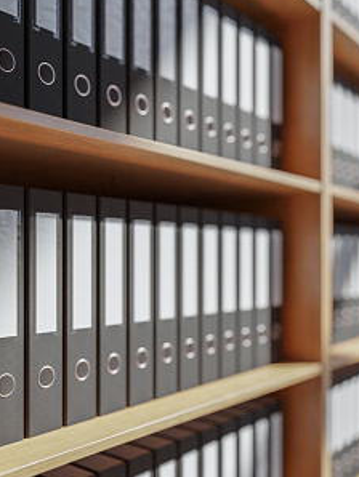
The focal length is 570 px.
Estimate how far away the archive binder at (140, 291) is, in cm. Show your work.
Opposite edges: (142, 201), (141, 403)
Physical size ≈ 32.0 cm
Size in pixels = √((142 − 141)² + (403 − 201)²) = 202 px
Depth = focal length × physical size ÷ size in pixels = 570 × 32.0 ÷ 202 = 90.3 cm
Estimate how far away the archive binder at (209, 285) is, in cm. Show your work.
Opposite edges: (210, 210), (209, 382)
Physical size ≈ 31.4 cm
Size in pixels = √((210 − 209)² + (382 − 210)²) = 172 px
Depth = focal length × physical size ÷ size in pixels = 570 × 31.4 ÷ 172 = 104.1 cm
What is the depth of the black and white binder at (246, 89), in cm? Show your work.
Opposite edges: (246, 20), (246, 161)
Physical size ≈ 27.6 cm
Size in pixels = 161 − 20 = 141 px
Depth = focal length × physical size ÷ size in pixels = 570 × 27.6 ÷ 141 = 111.6 cm
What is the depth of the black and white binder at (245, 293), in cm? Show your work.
Opposite edges: (246, 215), (245, 370)
Physical size ≈ 31.0 cm
Size in pixels = √((246 − 245)² + (370 − 215)²) = 155 px
Depth = focal length × physical size ÷ size in pixels = 570 × 31.0 ÷ 155 = 114.0 cm
